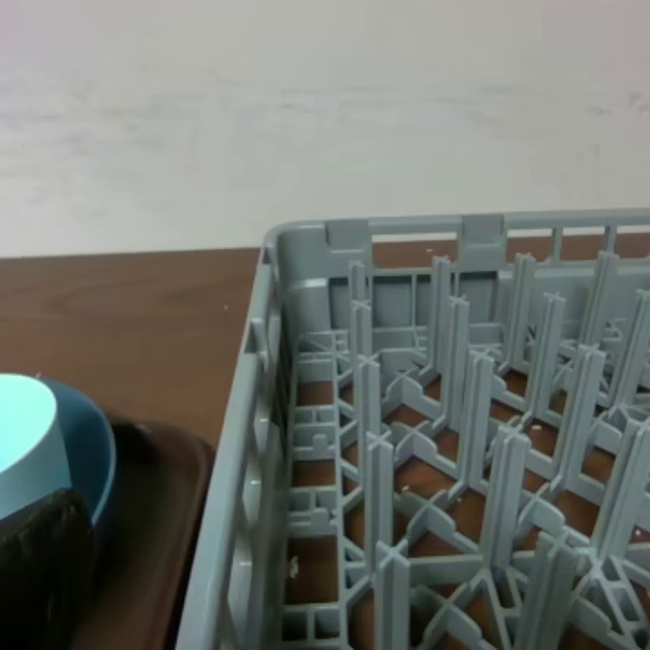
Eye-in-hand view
### What distance separates the blue plate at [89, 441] from the camera?
1. 530 mm 2. 301 mm
2

### If the gripper were to line up with the blue plate, would it shift left or right?
1. left 2. right
1

